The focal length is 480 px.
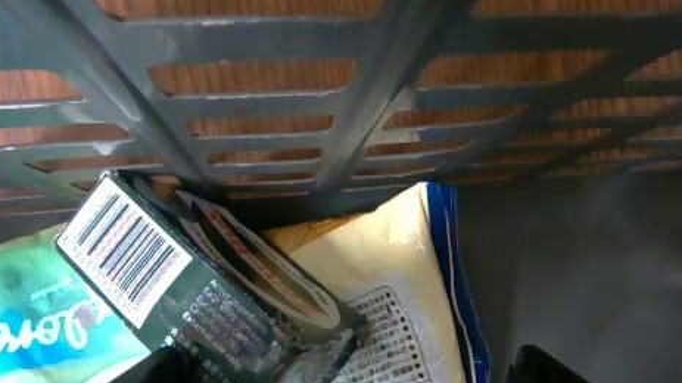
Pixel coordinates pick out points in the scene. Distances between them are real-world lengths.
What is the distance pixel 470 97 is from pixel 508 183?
4.06 inches

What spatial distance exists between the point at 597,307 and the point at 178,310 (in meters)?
0.163

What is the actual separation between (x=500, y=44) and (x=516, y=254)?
0.135 metres

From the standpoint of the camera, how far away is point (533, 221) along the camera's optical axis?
183 millimetres

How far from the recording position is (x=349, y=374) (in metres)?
0.135

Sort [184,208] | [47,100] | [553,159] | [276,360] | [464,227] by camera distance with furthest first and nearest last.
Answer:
[464,227] > [553,159] > [184,208] > [276,360] > [47,100]

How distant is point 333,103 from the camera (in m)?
0.079

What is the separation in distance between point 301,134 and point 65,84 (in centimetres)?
4.2

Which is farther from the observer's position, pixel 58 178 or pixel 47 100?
pixel 58 178

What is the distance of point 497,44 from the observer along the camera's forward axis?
64mm

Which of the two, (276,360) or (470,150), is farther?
(470,150)

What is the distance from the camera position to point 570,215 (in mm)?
185

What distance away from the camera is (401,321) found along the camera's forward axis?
0.437 ft

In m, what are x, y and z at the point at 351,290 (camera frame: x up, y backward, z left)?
(-0.029, -0.139, -0.003)

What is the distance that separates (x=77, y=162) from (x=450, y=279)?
98 millimetres

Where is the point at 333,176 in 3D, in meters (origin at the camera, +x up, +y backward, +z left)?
(0.004, -0.133, 0.002)

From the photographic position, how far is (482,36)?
0.061 metres

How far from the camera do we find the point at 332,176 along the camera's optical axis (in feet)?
0.435

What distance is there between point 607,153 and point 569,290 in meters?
0.068

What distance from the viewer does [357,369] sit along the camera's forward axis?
0.135 metres

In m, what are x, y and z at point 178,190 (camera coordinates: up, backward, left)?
(0.000, -0.129, 0.044)

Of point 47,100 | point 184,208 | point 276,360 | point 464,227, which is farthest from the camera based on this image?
point 464,227
